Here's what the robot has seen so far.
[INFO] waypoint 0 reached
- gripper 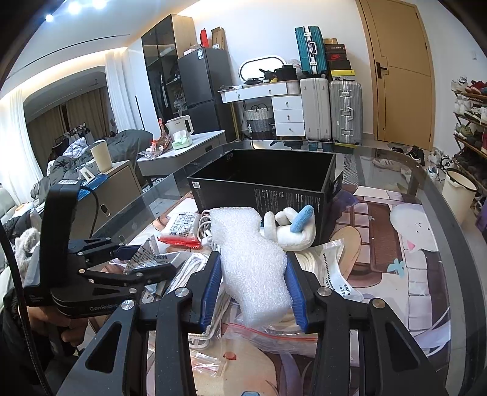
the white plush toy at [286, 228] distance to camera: 176 mm
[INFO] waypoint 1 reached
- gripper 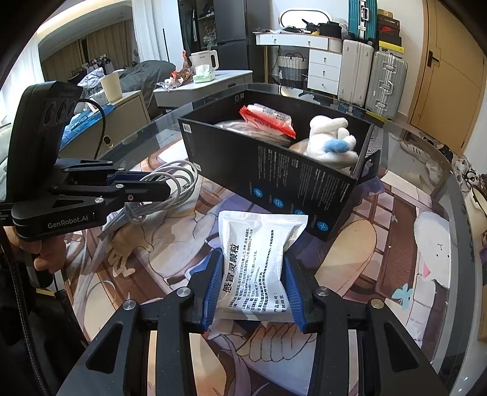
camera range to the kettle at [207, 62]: 982 mm
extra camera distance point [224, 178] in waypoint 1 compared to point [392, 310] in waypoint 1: 78 mm
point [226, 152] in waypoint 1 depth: 159 mm
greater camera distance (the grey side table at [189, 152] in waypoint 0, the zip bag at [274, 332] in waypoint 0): the grey side table
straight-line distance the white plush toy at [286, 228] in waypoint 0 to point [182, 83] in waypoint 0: 2760 mm
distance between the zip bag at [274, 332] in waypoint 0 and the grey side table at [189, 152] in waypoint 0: 1197 mm
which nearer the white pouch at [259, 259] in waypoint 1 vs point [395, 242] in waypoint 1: the white pouch at [259, 259] in waypoint 1
